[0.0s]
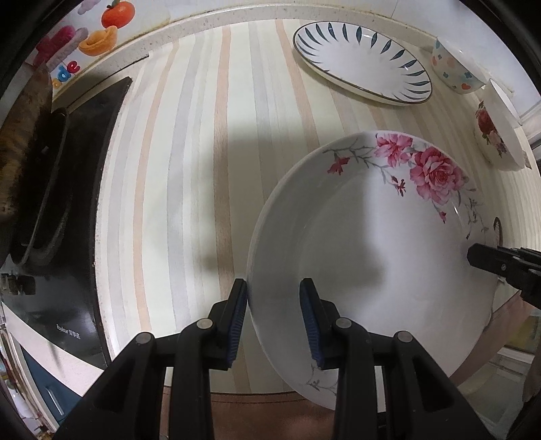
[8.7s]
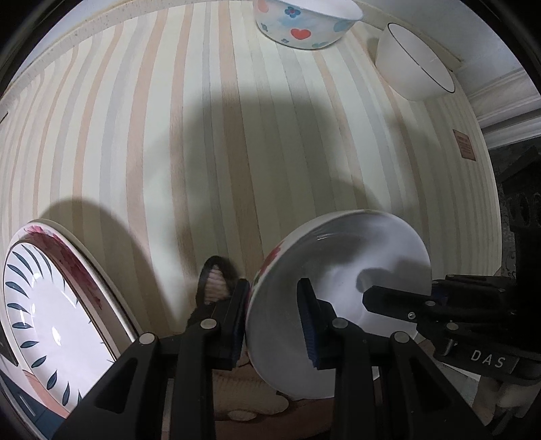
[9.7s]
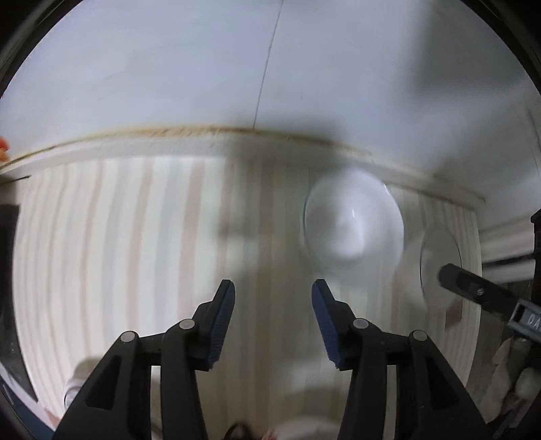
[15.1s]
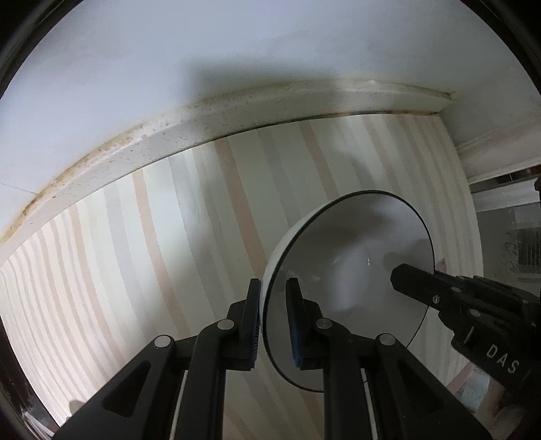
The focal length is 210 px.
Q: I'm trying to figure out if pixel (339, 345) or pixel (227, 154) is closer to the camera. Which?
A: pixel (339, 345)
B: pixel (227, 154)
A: A
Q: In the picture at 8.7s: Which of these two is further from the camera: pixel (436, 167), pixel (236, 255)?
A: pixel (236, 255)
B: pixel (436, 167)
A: B
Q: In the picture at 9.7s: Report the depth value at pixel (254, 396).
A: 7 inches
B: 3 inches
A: A
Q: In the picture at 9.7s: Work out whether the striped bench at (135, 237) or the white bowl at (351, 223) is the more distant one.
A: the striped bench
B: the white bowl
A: B
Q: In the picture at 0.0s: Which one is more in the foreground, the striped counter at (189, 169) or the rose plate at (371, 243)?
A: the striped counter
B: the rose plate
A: B
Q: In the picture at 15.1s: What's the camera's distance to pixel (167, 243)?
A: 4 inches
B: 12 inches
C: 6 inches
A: C
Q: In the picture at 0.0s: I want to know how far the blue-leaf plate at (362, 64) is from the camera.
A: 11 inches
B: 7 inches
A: B
